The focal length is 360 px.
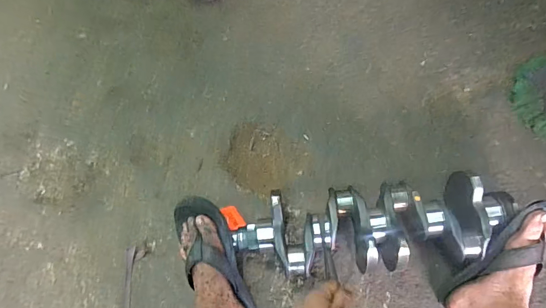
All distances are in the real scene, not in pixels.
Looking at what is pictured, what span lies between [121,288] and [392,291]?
0.53 m

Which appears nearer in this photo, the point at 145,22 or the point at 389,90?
the point at 389,90

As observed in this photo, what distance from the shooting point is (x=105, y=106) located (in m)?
0.89

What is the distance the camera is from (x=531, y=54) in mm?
878

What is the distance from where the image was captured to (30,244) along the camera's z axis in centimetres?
75.7

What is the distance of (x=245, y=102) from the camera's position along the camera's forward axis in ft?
2.87

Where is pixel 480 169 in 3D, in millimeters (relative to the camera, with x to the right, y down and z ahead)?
(458, 34, 785)

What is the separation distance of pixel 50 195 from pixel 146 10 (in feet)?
1.83

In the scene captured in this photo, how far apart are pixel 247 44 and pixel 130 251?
22.88 inches

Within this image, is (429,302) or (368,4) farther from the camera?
(368,4)

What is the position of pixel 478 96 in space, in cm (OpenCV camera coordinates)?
(49.7, -13.8, 85.9)

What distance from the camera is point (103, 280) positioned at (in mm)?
720

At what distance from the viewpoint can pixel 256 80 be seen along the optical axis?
2.952 feet

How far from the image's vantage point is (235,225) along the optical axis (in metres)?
0.69

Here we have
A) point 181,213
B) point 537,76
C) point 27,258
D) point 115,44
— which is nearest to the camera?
point 181,213

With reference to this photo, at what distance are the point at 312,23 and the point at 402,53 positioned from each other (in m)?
0.25

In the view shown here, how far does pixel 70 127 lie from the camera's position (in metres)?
0.88

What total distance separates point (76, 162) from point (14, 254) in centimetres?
22.7

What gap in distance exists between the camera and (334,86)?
34.54 inches

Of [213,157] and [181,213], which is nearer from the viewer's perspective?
[181,213]

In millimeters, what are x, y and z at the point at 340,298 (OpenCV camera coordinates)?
(86, 183, 452)

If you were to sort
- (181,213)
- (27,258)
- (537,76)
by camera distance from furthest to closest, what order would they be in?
1. (537,76)
2. (27,258)
3. (181,213)

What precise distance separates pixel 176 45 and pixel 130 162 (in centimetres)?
34.7
